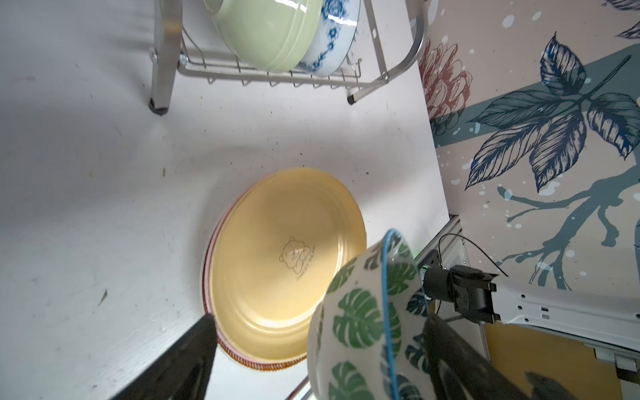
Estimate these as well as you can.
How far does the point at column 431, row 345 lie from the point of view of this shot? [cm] approx. 8.8 cm
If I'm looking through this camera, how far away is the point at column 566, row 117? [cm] approx. 51.1 cm
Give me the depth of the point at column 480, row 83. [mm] approx. 609 mm
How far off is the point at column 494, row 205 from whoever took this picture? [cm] approx. 65.8 cm
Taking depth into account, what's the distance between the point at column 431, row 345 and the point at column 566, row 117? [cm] approx. 70.7 cm
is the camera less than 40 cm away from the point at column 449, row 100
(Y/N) N
